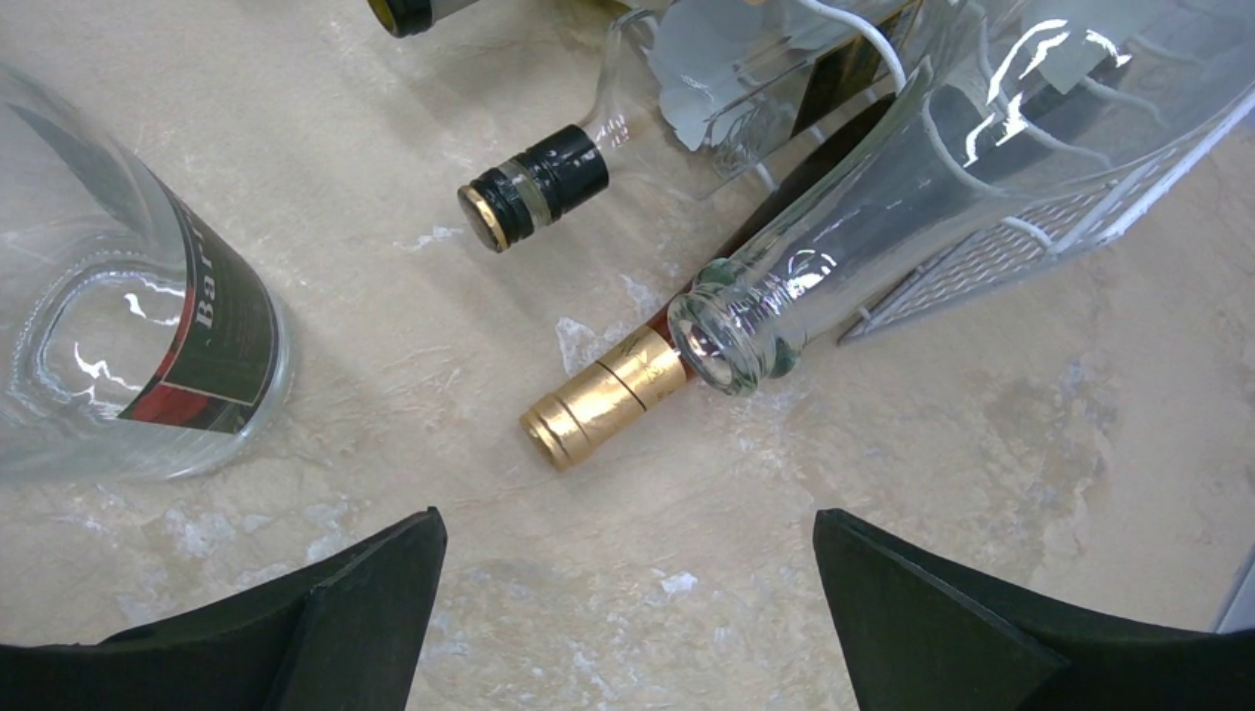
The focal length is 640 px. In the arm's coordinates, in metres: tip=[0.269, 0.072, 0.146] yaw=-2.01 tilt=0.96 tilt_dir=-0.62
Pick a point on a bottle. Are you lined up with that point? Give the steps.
Bottle: pixel (145, 374)
Spot straight below the gripper: (549, 509)
Error right in the image ≈ -0.111 m
Error up in the image ≈ 0.034 m
Image right, in the arm's axes = (cos(yaw), sin(yaw)) = (cos(-2.01), sin(-2.01)) = (-0.425, -0.905)
Image up, in the arm's axes = (-sin(yaw), cos(yaw)) = (0.905, -0.425)
Move = error right × image right + error up × image up = -0.111 × (-0.425, -0.905) + 0.034 × (0.905, -0.425) = (0.078, 0.086) m
Goal = tip + move = (0.269, 0.072) + (0.078, 0.086) = (0.347, 0.158) m
Distance to move = √(0.078² + 0.086²) = 0.116 m
Lined up (within 0.02 m)? 0.116 ≥ 0.02, so no
